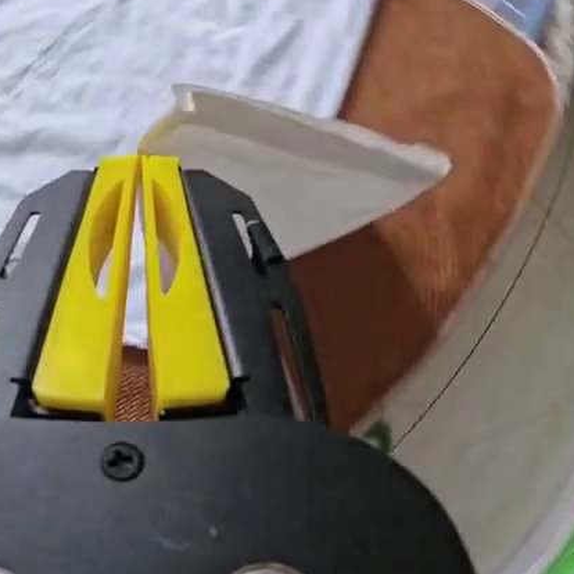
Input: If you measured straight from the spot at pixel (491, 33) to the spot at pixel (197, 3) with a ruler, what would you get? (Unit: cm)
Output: It comes to 56.6 centimeters.
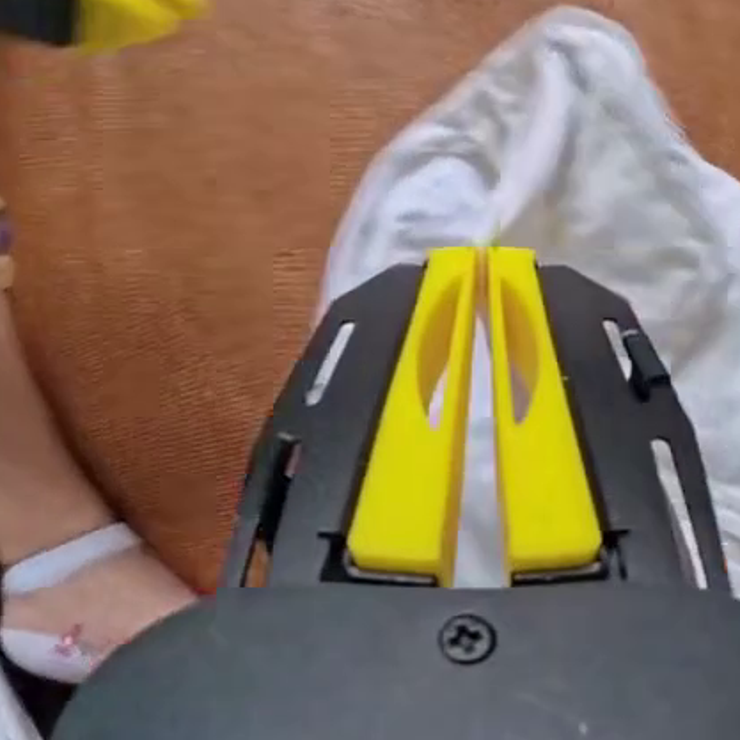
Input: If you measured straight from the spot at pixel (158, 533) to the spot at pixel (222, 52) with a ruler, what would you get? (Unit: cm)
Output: It comes to 36.7 centimeters.
